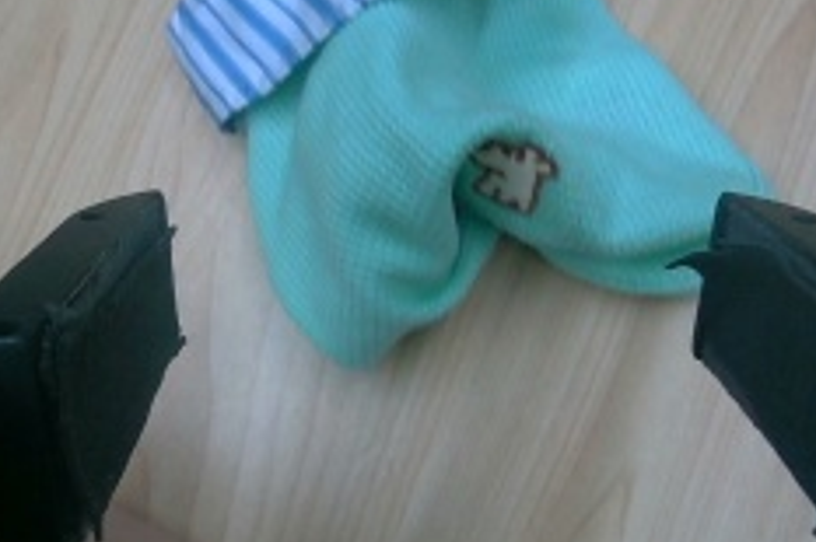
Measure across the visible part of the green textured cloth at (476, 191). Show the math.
Actual size ≈ 12.2 cm
Endpoints: (308, 335), (644, 49)
Apparent size = √((644 − 308)² + (335 − 49)²) = 441 px
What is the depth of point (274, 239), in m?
0.210
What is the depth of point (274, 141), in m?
0.218
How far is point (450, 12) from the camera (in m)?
0.207
